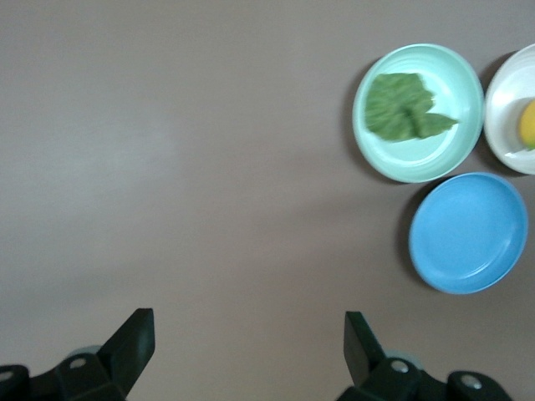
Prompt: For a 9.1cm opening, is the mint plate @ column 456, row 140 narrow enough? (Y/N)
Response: N.

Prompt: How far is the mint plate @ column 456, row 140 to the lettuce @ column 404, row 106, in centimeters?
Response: 10.0cm or so.

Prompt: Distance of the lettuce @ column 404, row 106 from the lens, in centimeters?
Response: Roughly 47.5cm.

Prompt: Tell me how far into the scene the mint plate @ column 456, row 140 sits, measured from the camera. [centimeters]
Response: That's 49.1cm.

